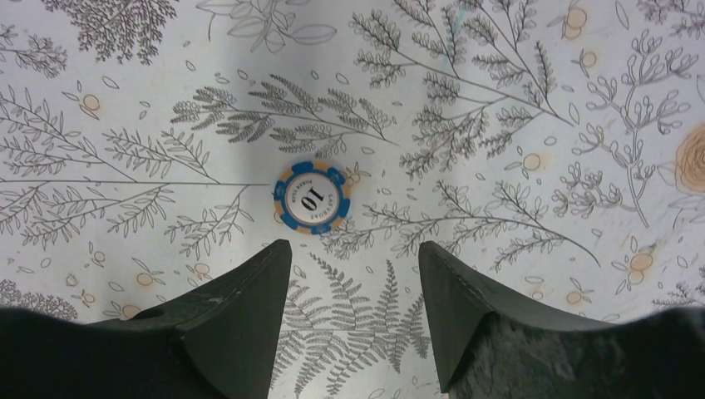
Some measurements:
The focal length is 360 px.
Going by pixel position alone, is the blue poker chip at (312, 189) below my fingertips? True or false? False.
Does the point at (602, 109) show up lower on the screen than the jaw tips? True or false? False.
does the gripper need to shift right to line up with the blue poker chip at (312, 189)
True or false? False.
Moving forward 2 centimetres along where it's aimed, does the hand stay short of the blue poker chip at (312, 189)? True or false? True.
